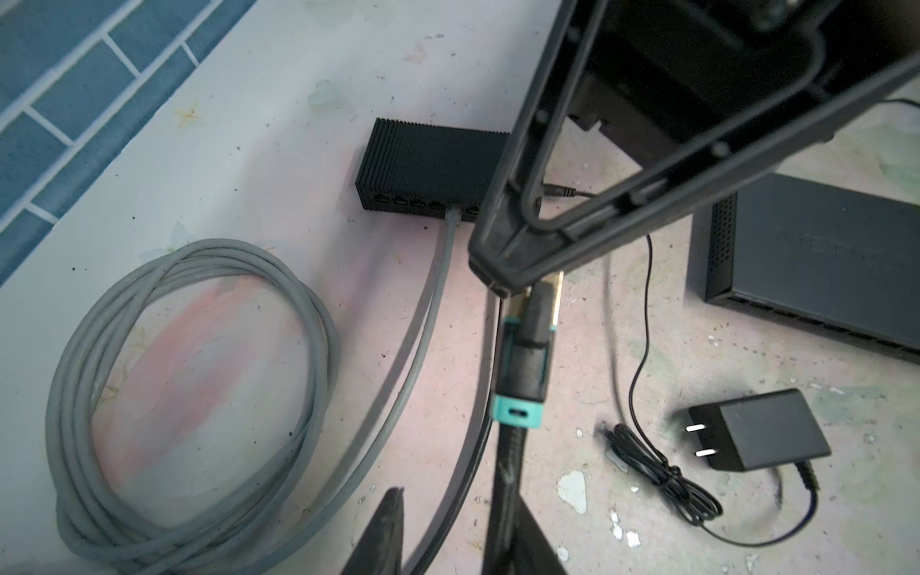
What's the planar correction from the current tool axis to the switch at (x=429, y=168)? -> It's 1.2 centimetres to the left and 6.8 centimetres up.
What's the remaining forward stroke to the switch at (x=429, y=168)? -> About 20.7 centimetres.
